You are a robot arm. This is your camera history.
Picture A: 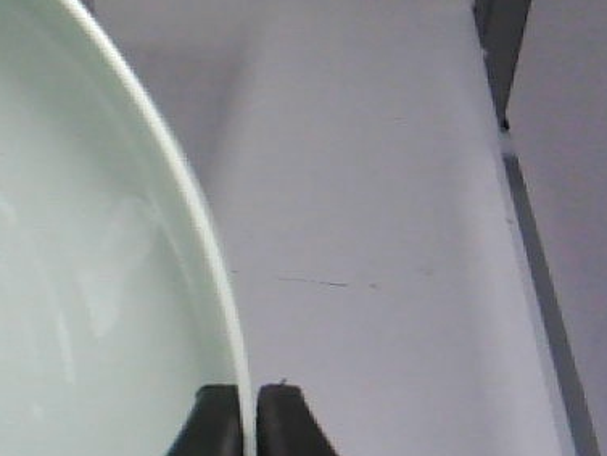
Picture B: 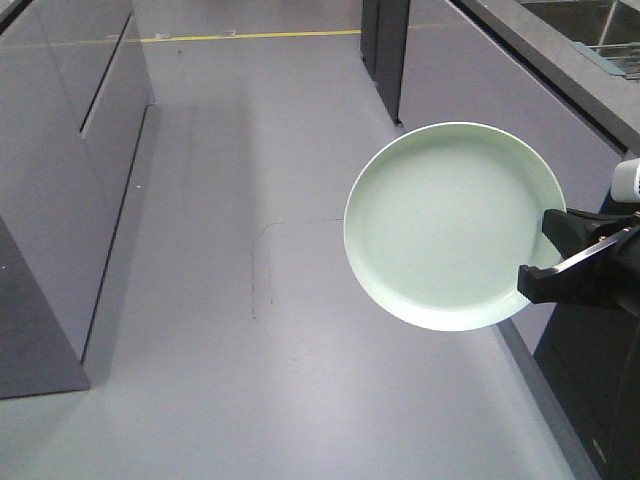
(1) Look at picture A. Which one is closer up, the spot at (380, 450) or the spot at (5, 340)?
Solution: spot at (5, 340)
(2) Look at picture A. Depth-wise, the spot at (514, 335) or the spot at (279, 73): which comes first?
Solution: spot at (514, 335)
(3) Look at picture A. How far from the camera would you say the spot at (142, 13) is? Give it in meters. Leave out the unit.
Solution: 2.78
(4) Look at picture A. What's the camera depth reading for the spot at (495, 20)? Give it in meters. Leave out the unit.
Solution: 2.43
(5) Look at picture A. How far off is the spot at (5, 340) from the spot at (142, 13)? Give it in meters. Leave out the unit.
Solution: 2.80
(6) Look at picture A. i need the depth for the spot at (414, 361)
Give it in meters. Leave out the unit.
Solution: 1.52
